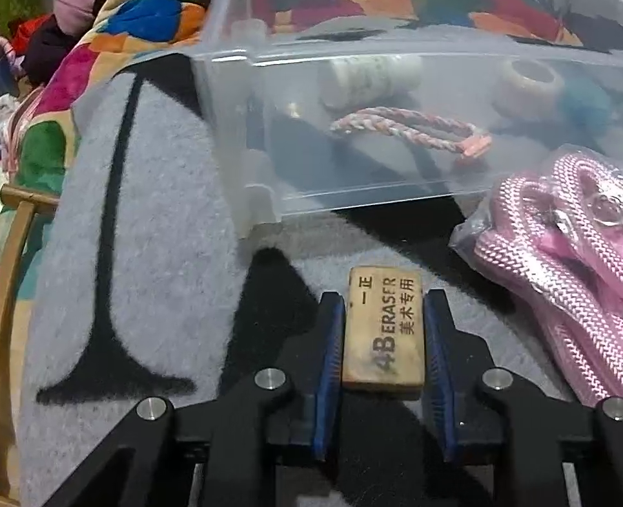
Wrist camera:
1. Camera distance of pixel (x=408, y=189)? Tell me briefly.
Pixel (x=408, y=189) lies at roughly 15.0 centimetres from the camera.
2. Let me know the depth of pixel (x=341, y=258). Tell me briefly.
Pixel (x=341, y=258) sits 14.7 centimetres from the camera.
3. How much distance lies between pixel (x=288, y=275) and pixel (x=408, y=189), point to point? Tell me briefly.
Going straight from pixel (x=288, y=275) to pixel (x=408, y=189) covers 5.7 centimetres.
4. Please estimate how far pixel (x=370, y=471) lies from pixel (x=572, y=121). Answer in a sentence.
A straight line from pixel (x=370, y=471) to pixel (x=572, y=121) would be 14.6 centimetres long.
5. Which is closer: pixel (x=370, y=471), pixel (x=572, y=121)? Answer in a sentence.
In the comparison between pixel (x=370, y=471) and pixel (x=572, y=121), the closer to the camera is pixel (x=370, y=471).
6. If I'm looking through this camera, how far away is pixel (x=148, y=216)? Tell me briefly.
The camera sees pixel (x=148, y=216) at a depth of 15.8 centimetres.
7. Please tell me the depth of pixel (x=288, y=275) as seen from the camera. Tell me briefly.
The scene depth at pixel (x=288, y=275) is 14.3 centimetres.
